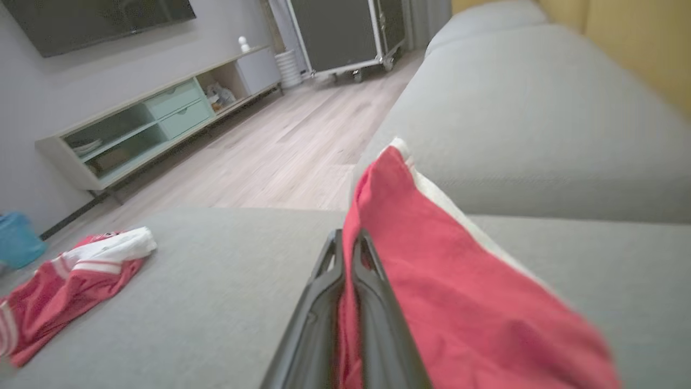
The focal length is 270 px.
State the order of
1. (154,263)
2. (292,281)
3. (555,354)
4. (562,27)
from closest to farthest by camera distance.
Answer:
(555,354)
(292,281)
(154,263)
(562,27)

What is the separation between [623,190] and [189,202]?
165.0cm

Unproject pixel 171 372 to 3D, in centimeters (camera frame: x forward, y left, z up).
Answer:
(23.5, 15.8, -14.1)

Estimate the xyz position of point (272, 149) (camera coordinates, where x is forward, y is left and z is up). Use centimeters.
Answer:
(173.6, 47.6, 43.5)

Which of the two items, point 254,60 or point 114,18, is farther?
point 254,60

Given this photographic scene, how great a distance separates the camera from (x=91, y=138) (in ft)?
5.643

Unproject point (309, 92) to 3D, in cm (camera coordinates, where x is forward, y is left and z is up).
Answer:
(270.8, 37.5, 126.3)

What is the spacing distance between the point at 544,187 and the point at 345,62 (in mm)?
2420

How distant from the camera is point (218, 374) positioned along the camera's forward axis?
0.221m

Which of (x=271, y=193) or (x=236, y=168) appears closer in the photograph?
(x=271, y=193)

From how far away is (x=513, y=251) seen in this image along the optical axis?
24.8 centimetres

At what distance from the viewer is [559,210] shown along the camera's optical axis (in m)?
0.391

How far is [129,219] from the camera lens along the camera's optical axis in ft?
4.884

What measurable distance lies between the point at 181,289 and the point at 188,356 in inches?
4.10

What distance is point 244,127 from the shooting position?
2.334m

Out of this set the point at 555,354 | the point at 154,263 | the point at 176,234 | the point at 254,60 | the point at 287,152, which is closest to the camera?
the point at 555,354

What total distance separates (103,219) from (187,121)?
892 mm

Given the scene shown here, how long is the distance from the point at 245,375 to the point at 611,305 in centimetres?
28.6

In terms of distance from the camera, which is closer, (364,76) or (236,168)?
(236,168)

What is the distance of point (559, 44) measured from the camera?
2.468ft

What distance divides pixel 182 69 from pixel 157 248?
2545 mm

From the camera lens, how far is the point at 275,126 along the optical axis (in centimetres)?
210.2

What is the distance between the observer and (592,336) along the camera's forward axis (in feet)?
0.500
